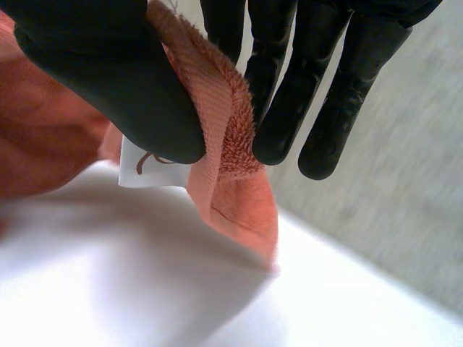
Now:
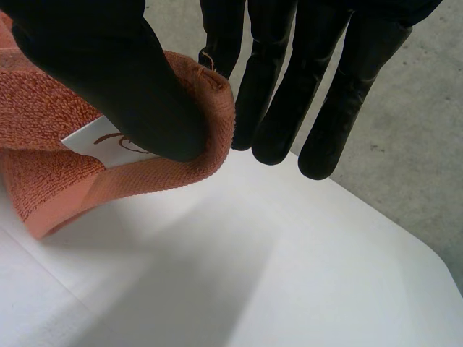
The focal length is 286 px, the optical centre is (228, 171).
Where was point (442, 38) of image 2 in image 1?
out of view
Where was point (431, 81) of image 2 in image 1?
out of view
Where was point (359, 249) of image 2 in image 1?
out of view
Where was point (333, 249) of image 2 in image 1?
out of view
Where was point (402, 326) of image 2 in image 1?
out of view
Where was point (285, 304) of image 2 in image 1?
out of view
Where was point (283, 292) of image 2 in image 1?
out of view
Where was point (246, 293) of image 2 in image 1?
out of view
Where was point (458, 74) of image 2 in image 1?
out of view
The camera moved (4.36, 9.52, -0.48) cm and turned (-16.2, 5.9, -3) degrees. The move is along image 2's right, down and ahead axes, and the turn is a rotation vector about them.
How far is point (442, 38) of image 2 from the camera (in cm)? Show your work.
In image 1: out of view, so can't triangulate
Depth by eye ≈ 49.2 cm
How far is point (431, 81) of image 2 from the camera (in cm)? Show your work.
In image 1: out of view, so can't triangulate
Depth by eye ≈ 51.4 cm
